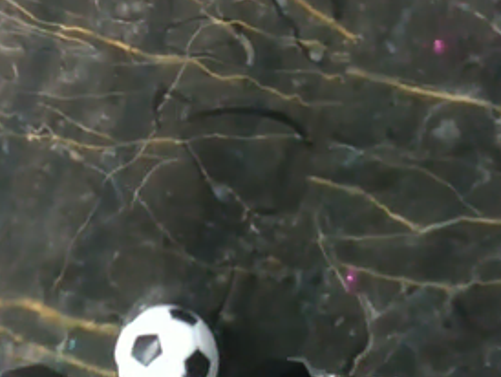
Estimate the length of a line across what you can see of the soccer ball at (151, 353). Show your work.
Real size ≈ 3.4 cm
Edges: (116, 353), (216, 353)
Size in the image = 216 - 116 = 100 px
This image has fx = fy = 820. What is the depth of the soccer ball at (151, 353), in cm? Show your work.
Depth = focal length · real size / size in the image = 820 · 3.4 / 100 = 27.9 cm
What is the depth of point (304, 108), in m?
0.297
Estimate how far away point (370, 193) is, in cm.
29.7
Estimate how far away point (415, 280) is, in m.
0.297
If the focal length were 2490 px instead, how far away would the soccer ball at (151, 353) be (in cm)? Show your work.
Depth = focal length · real size / size in the image = 2490 · 3.4 / 100 = 84.7 cm
